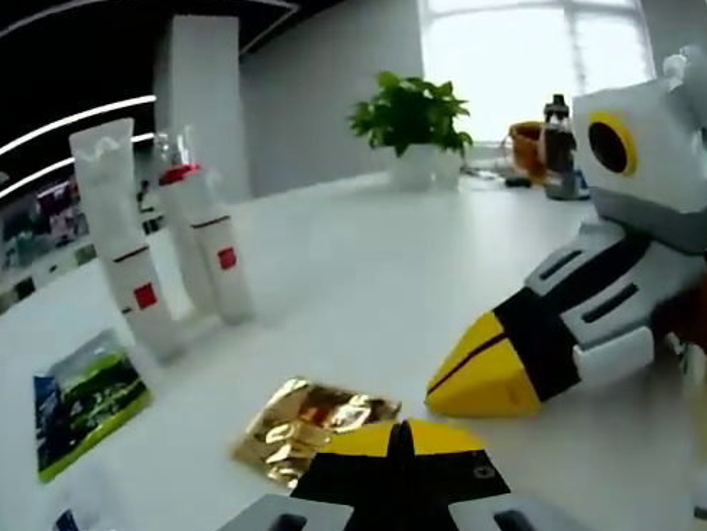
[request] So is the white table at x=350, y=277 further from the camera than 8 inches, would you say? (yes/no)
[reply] yes
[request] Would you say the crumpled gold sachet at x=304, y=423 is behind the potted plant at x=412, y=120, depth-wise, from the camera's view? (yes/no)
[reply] no
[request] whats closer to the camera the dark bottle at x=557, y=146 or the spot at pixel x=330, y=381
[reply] the spot at pixel x=330, y=381
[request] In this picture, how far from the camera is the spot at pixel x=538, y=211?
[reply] 19 inches
